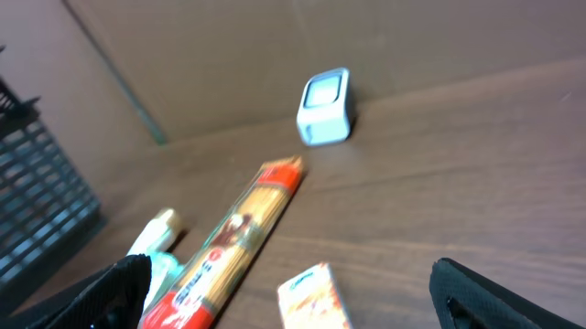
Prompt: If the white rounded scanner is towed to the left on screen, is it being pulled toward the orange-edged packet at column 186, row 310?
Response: yes

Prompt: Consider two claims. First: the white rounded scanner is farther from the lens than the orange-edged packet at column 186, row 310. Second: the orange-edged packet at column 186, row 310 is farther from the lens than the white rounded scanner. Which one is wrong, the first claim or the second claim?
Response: the second claim

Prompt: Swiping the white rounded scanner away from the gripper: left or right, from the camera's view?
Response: right

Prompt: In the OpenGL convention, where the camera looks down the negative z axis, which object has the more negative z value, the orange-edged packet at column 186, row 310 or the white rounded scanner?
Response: the white rounded scanner

